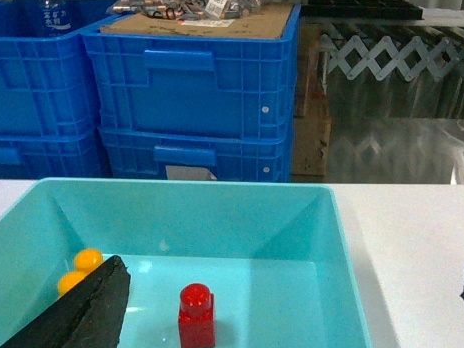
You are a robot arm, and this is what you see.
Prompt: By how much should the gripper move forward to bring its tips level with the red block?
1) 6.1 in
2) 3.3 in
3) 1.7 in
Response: 1)

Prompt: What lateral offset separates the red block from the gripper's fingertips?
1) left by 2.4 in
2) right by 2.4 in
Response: 1)

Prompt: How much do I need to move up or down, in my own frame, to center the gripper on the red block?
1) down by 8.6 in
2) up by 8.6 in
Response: 1)

